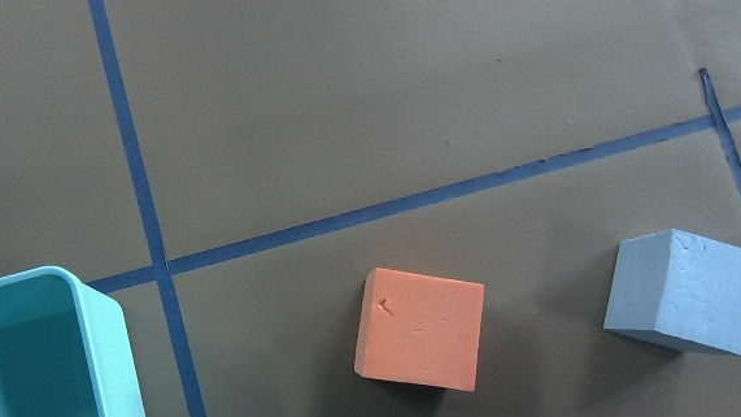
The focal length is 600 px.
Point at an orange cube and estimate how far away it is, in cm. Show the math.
Pixel: (419, 320)
Edge pixels: (413, 382), (427, 275)
Apparent size = sqrt((427 - 413)^2 + (382 - 275)^2) = 108 px
True size ≈ 5.9 cm
Distance from the camera = focal length * true size / apparent size = 600 * 5.9 / 108 = 32.8 cm
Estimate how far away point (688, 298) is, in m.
0.349
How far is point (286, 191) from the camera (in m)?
0.403
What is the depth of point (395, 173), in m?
0.410
